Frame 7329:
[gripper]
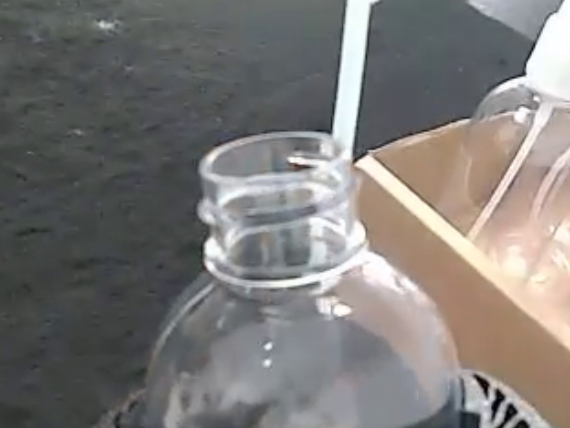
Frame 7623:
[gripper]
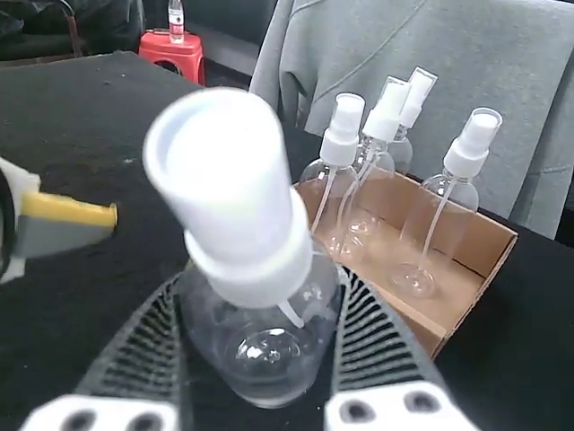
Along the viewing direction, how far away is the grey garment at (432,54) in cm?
59.3 centimetres
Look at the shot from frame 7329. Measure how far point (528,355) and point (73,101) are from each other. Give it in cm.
22.0 centimetres
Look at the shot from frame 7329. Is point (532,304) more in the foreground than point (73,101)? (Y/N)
Y
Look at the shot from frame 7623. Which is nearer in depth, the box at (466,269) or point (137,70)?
the box at (466,269)
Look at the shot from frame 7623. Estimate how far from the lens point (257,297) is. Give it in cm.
9.3 centimetres
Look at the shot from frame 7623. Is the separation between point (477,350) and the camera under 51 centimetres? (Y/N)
Y
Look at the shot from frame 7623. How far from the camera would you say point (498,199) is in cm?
58.3 centimetres
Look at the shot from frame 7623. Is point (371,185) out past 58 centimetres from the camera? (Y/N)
N
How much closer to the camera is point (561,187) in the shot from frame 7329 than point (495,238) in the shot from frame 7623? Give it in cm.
4.5 centimetres
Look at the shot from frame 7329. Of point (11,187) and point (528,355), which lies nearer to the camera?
point (528,355)
